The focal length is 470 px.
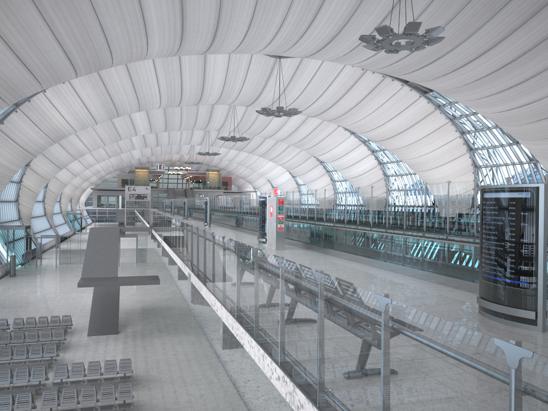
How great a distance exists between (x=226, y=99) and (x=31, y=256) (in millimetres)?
24296

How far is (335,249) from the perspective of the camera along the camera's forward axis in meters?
14.6

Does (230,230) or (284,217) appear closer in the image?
(284,217)

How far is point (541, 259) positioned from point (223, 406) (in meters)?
12.0

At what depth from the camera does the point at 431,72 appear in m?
33.9

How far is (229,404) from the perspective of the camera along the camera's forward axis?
15491 millimetres

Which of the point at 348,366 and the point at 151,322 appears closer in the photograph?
the point at 348,366

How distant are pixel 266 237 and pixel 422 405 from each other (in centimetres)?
1547

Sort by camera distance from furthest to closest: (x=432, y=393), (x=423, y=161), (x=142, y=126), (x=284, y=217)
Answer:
(x=142, y=126) → (x=423, y=161) → (x=284, y=217) → (x=432, y=393)

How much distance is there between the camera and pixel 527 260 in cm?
613

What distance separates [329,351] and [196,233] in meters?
7.07

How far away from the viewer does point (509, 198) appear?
633 cm

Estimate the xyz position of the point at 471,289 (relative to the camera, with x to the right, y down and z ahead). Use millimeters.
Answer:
(3616, 1536, 8701)

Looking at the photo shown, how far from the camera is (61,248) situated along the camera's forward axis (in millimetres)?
46635

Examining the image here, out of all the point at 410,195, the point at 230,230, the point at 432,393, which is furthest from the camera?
the point at 230,230

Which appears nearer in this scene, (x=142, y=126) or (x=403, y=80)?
(x=403, y=80)

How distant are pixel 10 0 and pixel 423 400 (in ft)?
78.5

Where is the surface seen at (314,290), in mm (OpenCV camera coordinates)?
(321, 679, 3774)

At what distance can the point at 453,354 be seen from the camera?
2.17 meters

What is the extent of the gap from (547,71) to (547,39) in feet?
8.99

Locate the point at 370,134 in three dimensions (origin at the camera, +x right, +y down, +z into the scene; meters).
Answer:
(10.85, -7.97, 53.33)

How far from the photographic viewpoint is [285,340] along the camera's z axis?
4.44 meters

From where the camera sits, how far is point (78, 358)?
19.8 m
